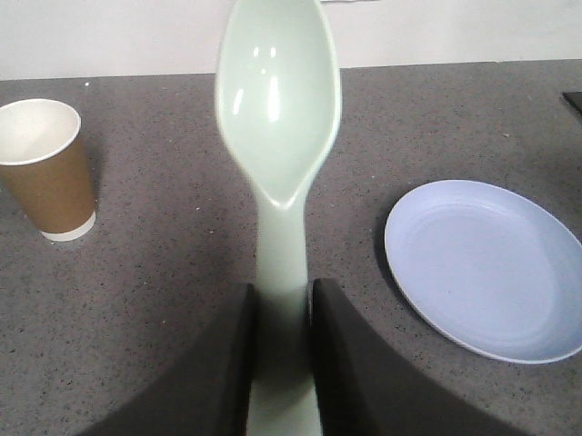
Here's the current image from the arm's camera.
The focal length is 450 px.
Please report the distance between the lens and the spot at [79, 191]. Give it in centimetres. About 45.2 centimetres.
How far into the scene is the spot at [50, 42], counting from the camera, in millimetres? About 643 millimetres.
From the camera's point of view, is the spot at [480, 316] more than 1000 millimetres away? No.
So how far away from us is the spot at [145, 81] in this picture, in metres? About 0.695 metres.
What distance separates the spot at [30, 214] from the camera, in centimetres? About 45.3 centimetres.
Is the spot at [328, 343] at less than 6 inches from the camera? Yes.
